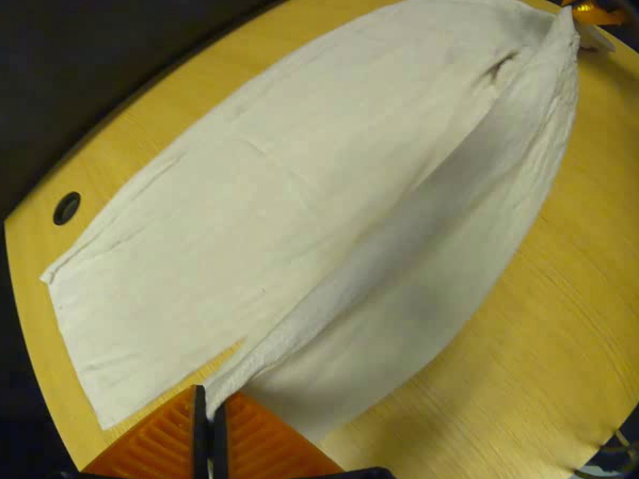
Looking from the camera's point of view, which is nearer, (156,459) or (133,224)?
(156,459)

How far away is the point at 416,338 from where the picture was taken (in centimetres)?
21.3

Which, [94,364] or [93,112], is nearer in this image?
[94,364]

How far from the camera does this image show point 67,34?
0.996ft

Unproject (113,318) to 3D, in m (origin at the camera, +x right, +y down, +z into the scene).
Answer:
(-0.186, 0.085, 0.265)

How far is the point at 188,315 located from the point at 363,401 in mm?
158

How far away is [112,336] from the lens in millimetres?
256

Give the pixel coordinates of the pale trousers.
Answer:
(321, 211)

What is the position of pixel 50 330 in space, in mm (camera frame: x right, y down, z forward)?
(-279, 113, 268)

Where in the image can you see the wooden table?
(598, 286)

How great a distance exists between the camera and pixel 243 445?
0.293 ft

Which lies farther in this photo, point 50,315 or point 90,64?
point 90,64

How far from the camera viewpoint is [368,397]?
20.2 cm

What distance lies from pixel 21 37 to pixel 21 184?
0.28 m

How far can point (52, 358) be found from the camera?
252 millimetres

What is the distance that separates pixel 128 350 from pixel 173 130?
0.957 feet

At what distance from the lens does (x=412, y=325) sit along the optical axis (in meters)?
0.21

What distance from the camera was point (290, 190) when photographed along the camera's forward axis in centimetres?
28.9

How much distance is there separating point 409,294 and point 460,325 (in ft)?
0.16
